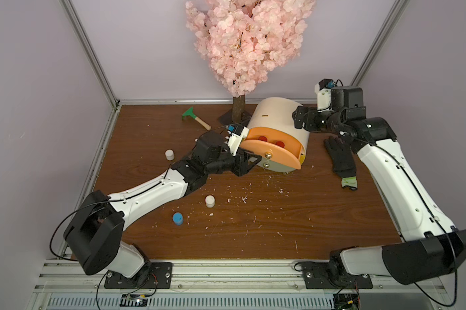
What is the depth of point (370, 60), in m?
1.037
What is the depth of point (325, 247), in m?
0.804
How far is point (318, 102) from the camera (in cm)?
67.4
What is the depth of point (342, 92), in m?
0.557
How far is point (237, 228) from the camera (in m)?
0.844
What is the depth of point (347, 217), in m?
0.869
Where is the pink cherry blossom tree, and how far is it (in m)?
(246, 28), 0.665 m
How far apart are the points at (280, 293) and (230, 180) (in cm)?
39.5
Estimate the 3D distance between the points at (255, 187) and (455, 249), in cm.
60.6
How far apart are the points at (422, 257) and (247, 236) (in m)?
0.522
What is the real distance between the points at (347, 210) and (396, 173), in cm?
51.6
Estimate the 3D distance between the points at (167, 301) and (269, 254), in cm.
34.2
